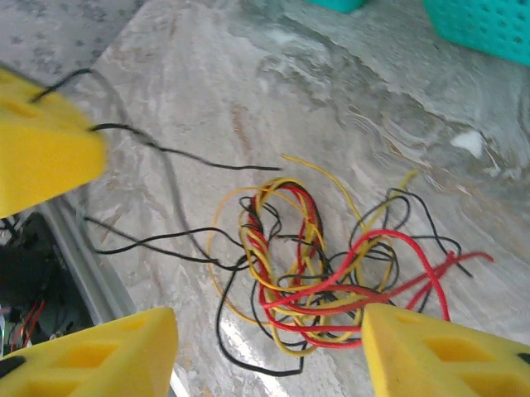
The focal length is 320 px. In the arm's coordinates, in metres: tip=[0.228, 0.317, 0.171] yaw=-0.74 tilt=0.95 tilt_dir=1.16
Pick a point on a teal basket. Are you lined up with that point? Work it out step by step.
Teal basket: at (492, 26)
Spot straight below the gripper: (364, 335)
Error right in the image ≈ 0.119 m
Error up in the image ≈ 0.183 m
Image right, in the arm's axes = (cos(yaw), sin(yaw)) = (cos(-0.74), sin(-0.74)) = (0.738, -0.674)
Image up, in the arm's axes = (-sin(yaw), cos(yaw)) = (0.674, 0.738)
Move = error right × image right + error up × image up = 0.119 × (0.738, -0.674) + 0.183 × (0.674, 0.738) = (0.211, 0.055) m
Target = tip + move = (0.228, 0.317) + (0.211, 0.055) = (0.439, 0.372) m
Length of the move = √(0.211² + 0.055²) = 0.218 m
Lined up (within 0.02 m)? 0.218 ≥ 0.02, so no
